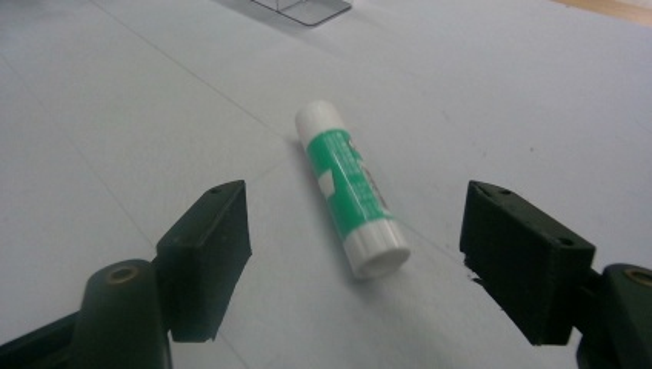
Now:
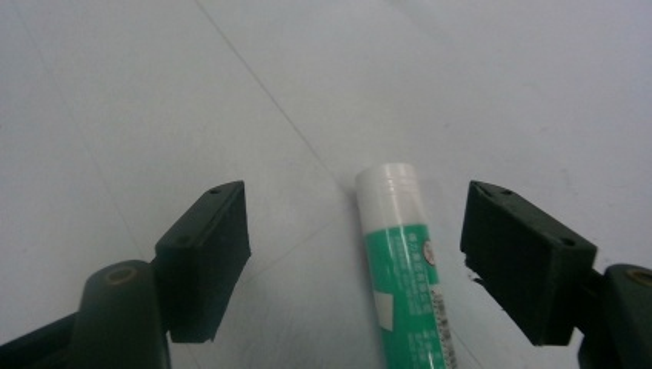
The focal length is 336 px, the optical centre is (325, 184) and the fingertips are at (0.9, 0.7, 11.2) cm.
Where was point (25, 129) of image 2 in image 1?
[16, 142]
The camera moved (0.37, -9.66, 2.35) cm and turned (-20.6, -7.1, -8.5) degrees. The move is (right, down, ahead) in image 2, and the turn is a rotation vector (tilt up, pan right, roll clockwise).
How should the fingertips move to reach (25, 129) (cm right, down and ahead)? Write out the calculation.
In image 1: (16, 142)
Lens distortion: small
Corrected for the turn = (16, 142) rotated by (20.6, 7.1, 8.5) degrees = (69, -27)
Parallax in y = -27 − 129 = -156 px
Pixels from centre = -27 − 184 = -211 px
Depth = (focal length × move down − pixels from centre × move ahead) ÷ parallax = (336 × (-9.66) − (-211) × 2.35) ÷ (-156) = (-3245.76 − (-495.85)) ÷ (-156) = -2749.91 ÷ (-156) = 17.6 cm
Right of the camera ≈ -15.9 cm
Down from the camera ≈ -2.9 cm
From the fingertips = (right, down, depth) − fingertips = (-15.9, -2.9, 17.6) − (0.9, 0.7, 11.2) = (-16.8, -3.6, 6.4) cm
If I closed now, would that point be between the fingertips? no
